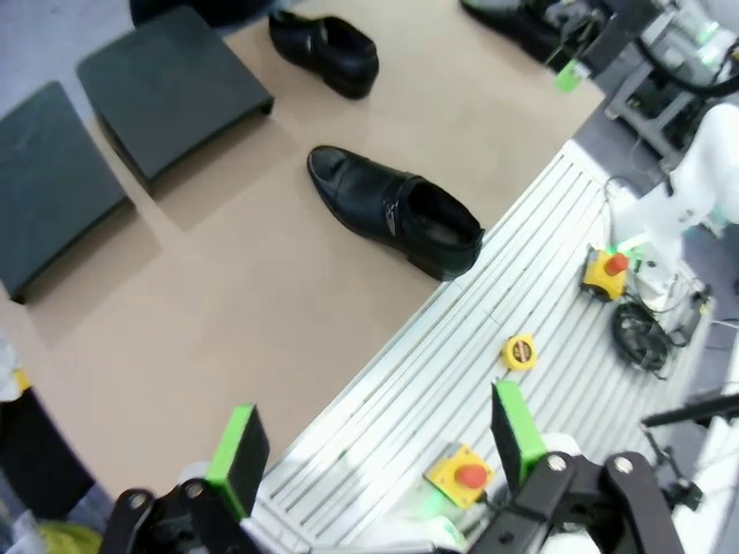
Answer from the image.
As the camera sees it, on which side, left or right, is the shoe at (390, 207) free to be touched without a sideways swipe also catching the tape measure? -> left
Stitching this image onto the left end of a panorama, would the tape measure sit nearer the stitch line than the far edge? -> yes
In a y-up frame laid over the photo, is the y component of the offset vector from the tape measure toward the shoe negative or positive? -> positive
